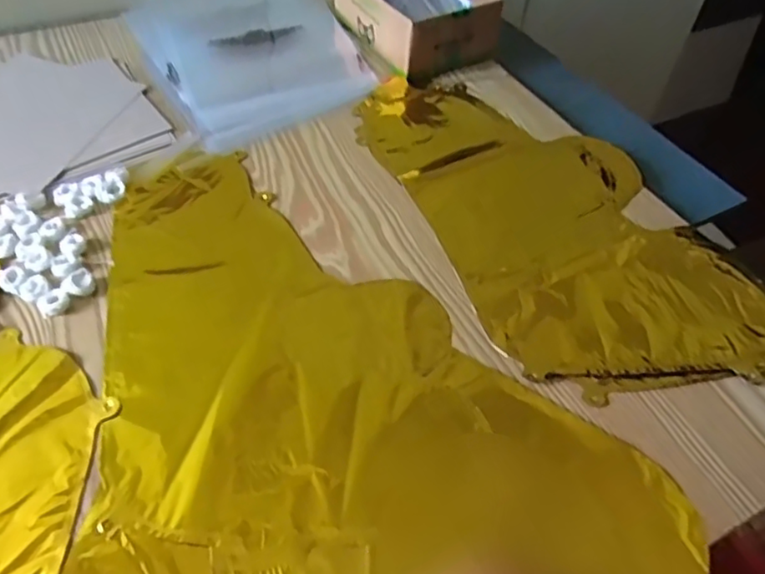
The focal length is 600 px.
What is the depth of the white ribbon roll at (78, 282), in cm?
46.3
